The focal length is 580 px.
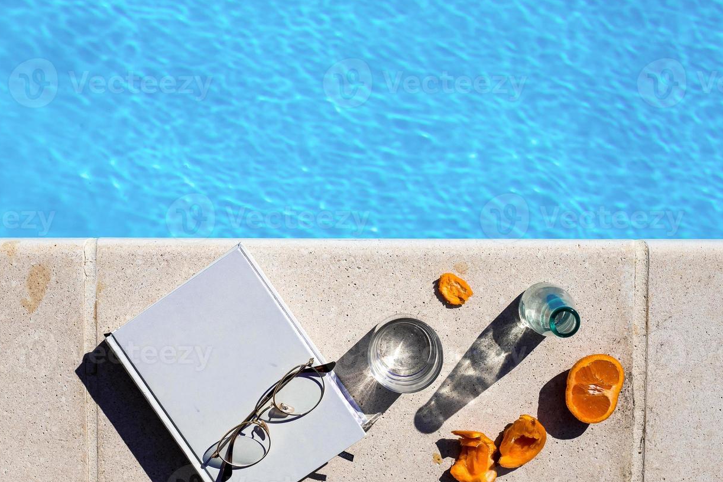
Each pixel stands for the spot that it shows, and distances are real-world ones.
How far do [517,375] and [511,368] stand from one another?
0.05 m

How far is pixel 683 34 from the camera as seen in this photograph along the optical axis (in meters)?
3.80

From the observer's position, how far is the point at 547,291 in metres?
2.46

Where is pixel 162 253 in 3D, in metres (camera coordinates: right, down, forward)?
(-0.89, 0.06, 2.63)

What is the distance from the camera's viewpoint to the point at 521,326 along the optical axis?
261 cm

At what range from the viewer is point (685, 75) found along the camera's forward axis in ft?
12.4

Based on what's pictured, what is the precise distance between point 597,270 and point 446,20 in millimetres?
2075

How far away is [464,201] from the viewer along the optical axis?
379cm

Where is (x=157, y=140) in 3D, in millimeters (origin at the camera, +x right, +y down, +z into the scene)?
(-1318, -653, 3800)

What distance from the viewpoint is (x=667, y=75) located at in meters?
3.79

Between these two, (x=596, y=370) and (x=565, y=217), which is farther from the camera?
(x=565, y=217)

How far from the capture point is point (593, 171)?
3785 millimetres

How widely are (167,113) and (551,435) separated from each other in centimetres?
298

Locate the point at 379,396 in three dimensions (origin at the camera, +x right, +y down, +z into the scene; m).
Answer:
(0.08, 0.70, 2.60)

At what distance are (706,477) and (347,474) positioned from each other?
1655mm

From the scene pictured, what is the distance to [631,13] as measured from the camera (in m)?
3.81

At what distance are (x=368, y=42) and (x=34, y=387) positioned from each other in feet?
9.05

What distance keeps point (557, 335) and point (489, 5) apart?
2.44 m

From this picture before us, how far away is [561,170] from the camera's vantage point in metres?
3.79
